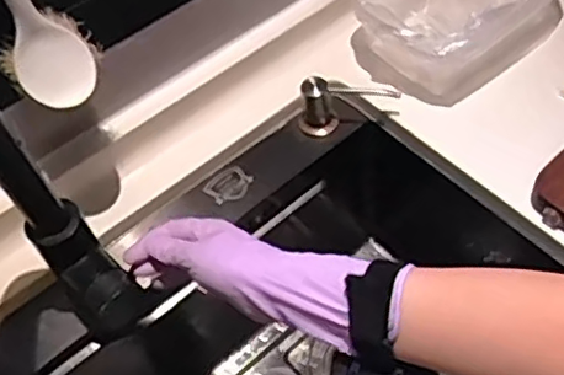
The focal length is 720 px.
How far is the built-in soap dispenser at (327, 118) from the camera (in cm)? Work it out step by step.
Edges: (301, 83), (400, 98)
Physical size ≈ 10.2 cm
Apparent size = sqrt((400 - 301)^2 + (98 - 83)^2) = 100 px
Distance from the camera = focal length * physical size / apparent size = 720 * 10.2 / 100 = 73.4 cm
